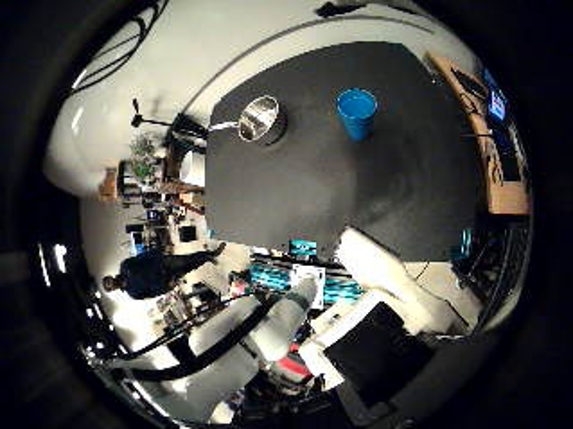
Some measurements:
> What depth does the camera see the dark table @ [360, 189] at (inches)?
13.7 in
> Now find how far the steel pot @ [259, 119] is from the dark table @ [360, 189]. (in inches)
18.7 in
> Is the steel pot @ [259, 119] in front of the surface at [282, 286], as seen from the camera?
yes
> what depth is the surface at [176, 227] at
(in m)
3.094 m
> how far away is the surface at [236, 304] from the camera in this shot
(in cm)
34.7 cm
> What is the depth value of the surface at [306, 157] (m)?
0.420 m
